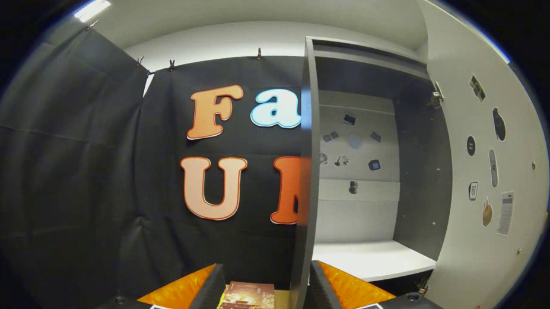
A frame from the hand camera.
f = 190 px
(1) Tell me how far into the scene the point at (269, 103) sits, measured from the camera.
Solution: Approx. 866 millimetres.
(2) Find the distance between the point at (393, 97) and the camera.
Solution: Approx. 615 millimetres.
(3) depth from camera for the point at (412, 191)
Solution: Approx. 493 millimetres.
